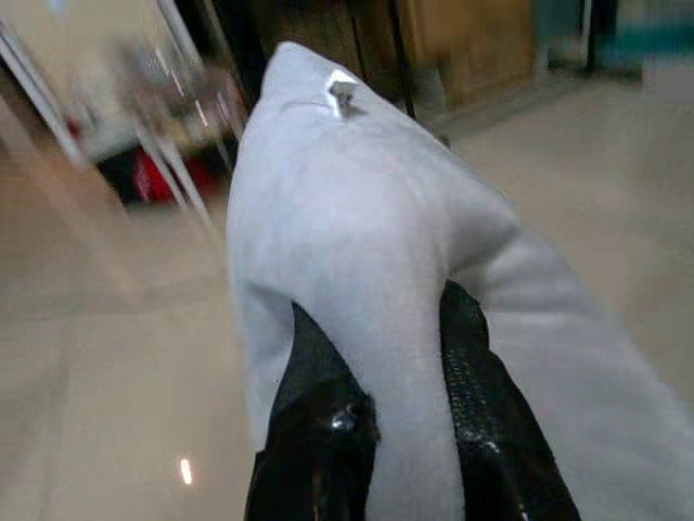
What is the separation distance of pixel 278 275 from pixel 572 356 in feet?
0.247

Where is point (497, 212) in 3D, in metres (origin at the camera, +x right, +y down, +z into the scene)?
(0.035, -0.010, 0.103)

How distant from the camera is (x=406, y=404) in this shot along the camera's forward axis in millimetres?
57

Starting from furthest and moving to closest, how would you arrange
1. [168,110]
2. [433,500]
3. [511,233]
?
[168,110], [511,233], [433,500]

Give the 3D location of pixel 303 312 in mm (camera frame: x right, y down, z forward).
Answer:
(-7, 9, 72)

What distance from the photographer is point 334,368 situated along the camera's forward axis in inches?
2.38

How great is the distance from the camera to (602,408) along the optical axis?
0.336 feet

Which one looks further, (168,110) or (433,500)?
(168,110)

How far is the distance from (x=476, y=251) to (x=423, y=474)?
0.170ft

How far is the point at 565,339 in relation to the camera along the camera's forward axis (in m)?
0.110

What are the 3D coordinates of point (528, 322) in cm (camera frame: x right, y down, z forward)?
(4.5, 1.7, 11.0)

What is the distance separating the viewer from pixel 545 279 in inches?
4.38

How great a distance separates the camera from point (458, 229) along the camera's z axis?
0.083m

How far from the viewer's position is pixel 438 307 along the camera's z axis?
6.4 cm

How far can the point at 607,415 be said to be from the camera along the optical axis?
0.102 m

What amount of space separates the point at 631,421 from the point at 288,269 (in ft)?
0.284

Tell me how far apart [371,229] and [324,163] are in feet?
0.088

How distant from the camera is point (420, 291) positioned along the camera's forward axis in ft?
0.206

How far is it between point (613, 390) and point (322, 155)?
0.287 feet

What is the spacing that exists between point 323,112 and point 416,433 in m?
0.090

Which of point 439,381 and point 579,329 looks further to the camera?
point 579,329

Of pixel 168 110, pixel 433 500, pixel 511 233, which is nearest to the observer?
pixel 433 500

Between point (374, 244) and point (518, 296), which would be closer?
point (374, 244)
